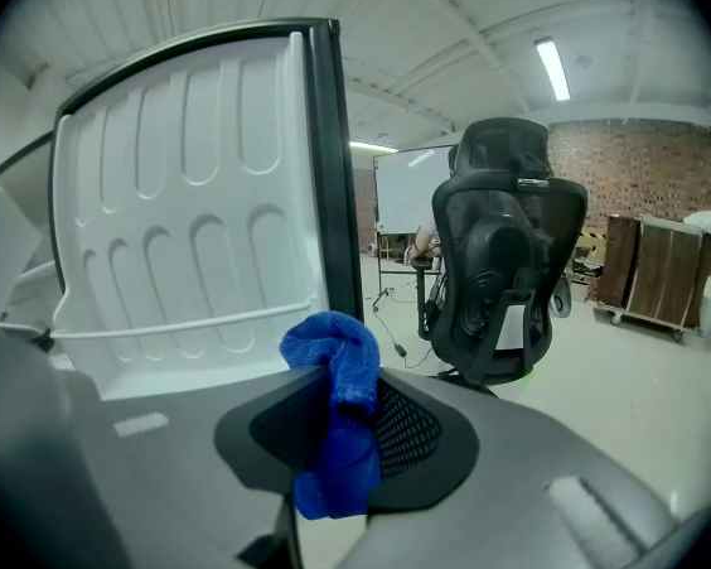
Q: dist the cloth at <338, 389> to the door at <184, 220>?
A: about 19.8 centimetres
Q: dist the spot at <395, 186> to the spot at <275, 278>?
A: about 215.0 centimetres
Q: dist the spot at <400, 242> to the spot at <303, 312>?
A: about 295.7 centimetres
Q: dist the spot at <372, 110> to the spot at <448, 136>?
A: about 172.4 centimetres
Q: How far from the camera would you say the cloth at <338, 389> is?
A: about 7.4 centimetres
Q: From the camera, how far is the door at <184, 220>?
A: about 13.8 centimetres
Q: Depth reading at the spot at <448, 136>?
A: about 296.3 centimetres
